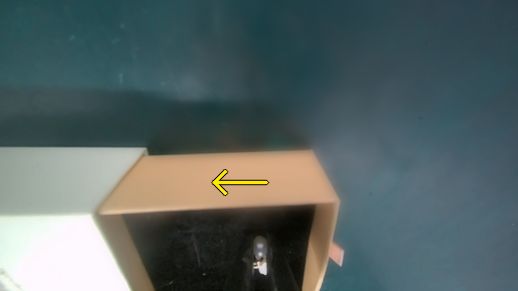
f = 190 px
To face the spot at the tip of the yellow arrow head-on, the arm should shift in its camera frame up.
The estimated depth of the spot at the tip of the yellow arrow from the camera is 7.3 cm.
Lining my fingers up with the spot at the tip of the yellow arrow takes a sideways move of 1.5 cm to the left.
